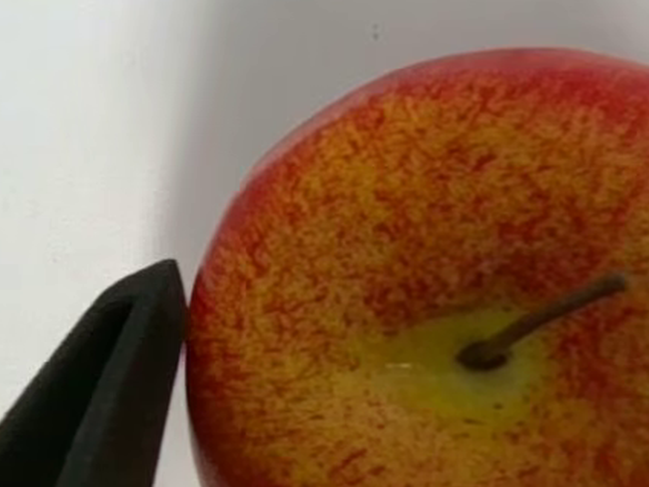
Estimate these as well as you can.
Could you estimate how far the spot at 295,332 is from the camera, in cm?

10.5 cm, roughly.

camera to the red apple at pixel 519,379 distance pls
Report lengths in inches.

It's 3.8 in away.

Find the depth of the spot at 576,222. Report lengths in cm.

About 9.9 cm.

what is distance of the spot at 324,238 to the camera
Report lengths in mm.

I'd estimate 107 mm.

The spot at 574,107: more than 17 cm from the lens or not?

no

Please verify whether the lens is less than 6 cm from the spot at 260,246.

no

